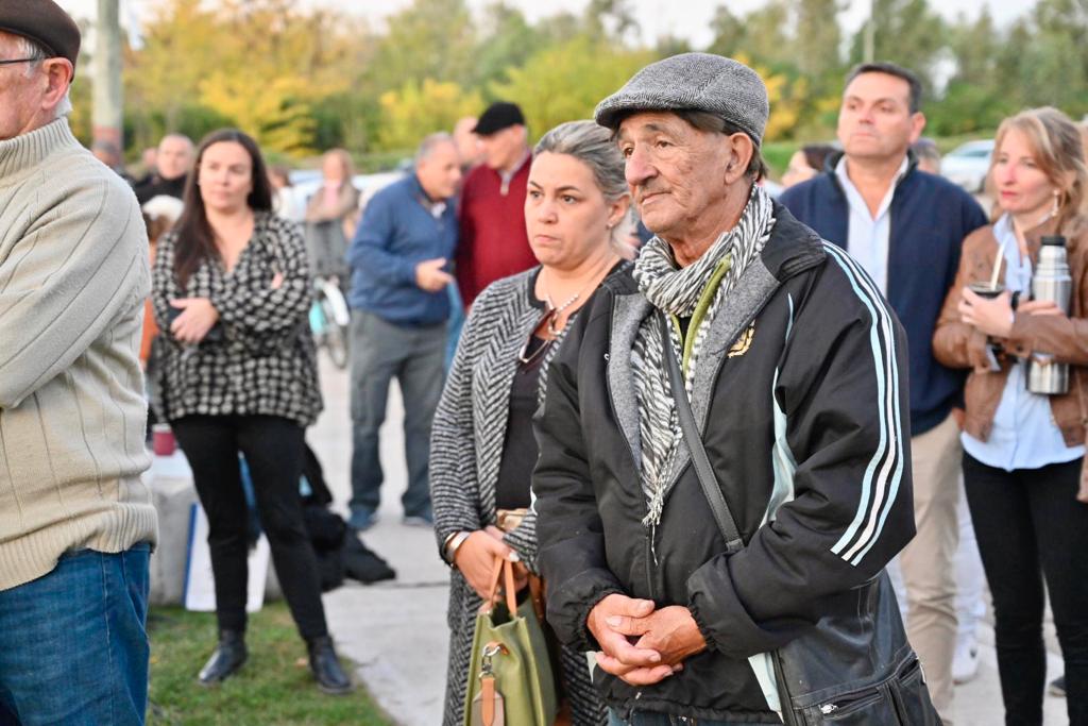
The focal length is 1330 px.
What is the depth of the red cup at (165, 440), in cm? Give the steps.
Edge pixels: (163, 423), (163, 456)
Actual size ≈ 15.8 cm
Size in the image = 456 - 423 = 33 px
Depth = focal length · actual size / size in the image = 1330 · 15.8 / 33 = 636.8 cm
